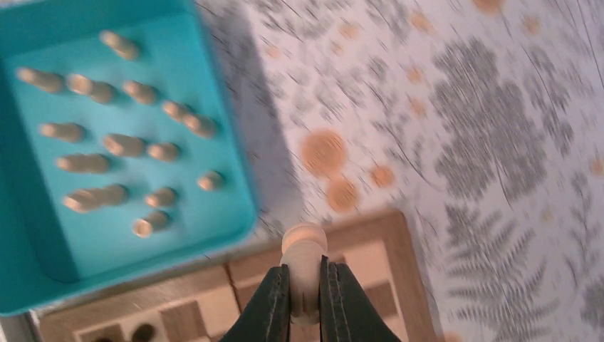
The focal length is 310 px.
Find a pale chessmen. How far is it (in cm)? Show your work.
Location: (125, 144)
Edges: (103, 142), (143, 149)
Size in the image = sqrt((143 - 103)**2 + (149 - 142)**2) = 41 px
True size ~ 3.1 cm
Distance = focal length * true size / size in the image = 310 * 3.1 / 41 = 23.4 cm
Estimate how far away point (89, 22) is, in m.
0.221
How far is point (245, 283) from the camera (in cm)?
23.3
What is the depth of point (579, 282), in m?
0.285
